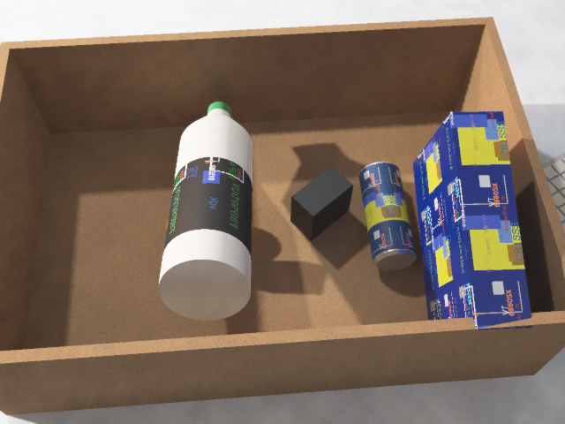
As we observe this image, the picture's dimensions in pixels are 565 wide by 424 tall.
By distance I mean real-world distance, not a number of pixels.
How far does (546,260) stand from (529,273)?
4.9 cm

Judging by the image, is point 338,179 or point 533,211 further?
point 338,179

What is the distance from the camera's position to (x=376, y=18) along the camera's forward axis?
3.516 feet

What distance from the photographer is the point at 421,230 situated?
31.64 inches

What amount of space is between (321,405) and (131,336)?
23.6 centimetres

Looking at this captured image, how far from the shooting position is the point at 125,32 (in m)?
1.05

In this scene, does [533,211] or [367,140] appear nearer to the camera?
[533,211]

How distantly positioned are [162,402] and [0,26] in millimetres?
661

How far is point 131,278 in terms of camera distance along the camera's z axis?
0.84m

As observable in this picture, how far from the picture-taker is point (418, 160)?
0.81 m

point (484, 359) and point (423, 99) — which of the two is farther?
point (423, 99)

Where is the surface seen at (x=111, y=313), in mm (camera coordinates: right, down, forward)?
(-205, 121, 812)

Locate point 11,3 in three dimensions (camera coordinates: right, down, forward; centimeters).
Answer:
(-43.4, -33.3, 108.3)

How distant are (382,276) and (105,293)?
0.34 metres

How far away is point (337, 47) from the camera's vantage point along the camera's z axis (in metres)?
0.84

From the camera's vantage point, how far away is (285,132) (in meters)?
0.95

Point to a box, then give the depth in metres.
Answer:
(470,223), 0.656 metres

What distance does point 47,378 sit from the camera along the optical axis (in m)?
0.66
